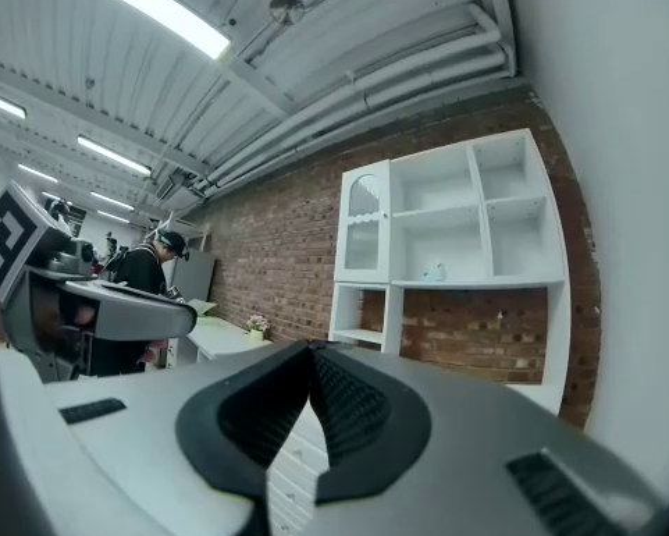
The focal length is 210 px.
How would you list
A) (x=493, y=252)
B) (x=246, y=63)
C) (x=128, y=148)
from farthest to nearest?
(x=128, y=148)
(x=246, y=63)
(x=493, y=252)

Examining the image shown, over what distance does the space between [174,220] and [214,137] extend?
1357mm

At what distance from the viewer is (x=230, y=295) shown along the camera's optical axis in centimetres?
220.6

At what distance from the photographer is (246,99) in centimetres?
152.6

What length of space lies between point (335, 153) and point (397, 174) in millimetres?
836

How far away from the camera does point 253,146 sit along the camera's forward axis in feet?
5.663

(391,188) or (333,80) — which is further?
(333,80)

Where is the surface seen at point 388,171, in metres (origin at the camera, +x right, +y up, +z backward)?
(0.289, 0.487, -1.005)

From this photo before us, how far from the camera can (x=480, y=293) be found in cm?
97.5

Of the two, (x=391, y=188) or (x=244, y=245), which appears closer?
(x=391, y=188)

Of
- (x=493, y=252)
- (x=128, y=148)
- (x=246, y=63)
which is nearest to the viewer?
(x=493, y=252)

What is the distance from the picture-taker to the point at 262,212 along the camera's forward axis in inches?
84.24

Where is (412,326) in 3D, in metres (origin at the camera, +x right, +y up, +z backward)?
(0.432, -0.327, -1.147)

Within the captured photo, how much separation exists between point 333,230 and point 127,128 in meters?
3.044

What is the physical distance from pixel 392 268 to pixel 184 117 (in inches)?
105.54

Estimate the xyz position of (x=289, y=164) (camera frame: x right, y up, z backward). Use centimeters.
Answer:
(-46.2, 109.4, -202.5)

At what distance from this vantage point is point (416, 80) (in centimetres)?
98.7

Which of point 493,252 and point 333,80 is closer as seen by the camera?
point 493,252

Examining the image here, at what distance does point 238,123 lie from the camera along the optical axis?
5.992 feet

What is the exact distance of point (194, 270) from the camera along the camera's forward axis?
223.7cm

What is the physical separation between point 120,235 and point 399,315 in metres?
6.591

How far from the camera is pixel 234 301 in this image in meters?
2.139

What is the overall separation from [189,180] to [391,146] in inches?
128.93
